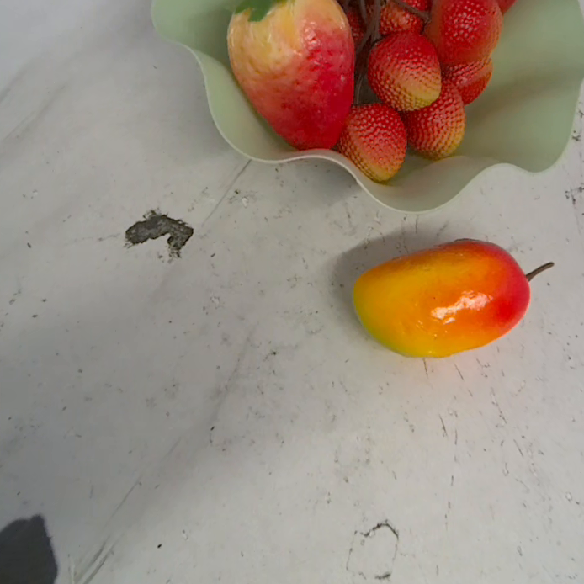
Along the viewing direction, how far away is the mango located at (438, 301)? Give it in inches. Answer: 9.8 in
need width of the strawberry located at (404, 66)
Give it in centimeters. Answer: 3.5 cm
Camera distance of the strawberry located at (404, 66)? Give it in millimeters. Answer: 274 mm
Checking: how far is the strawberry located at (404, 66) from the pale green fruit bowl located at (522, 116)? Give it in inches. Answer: 2.9 in
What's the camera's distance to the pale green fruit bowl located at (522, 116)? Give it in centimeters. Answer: 30.2 cm
